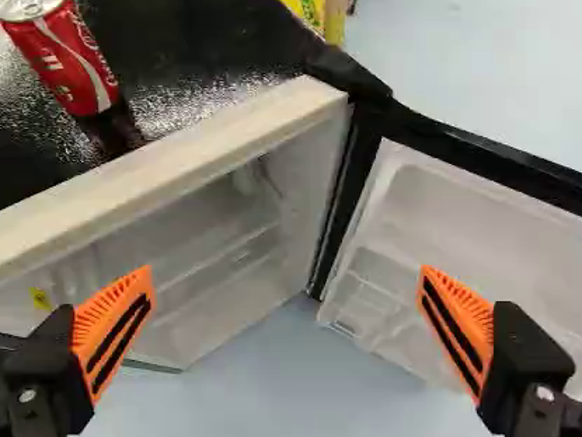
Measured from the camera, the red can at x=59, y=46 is twenty-six centimetres away.
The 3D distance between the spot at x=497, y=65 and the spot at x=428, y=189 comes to one hundred fifty-eight centimetres.
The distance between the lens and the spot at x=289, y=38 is thirty-nine centimetres.
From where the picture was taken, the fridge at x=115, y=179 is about twenty-nine centimetres away.
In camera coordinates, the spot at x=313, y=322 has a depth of one hundred one centimetres.
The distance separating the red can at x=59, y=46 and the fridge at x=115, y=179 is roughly twelve centimetres.
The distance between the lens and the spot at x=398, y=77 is one hundred fifty centimetres.
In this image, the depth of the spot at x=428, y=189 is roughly thirty-eight centimetres.
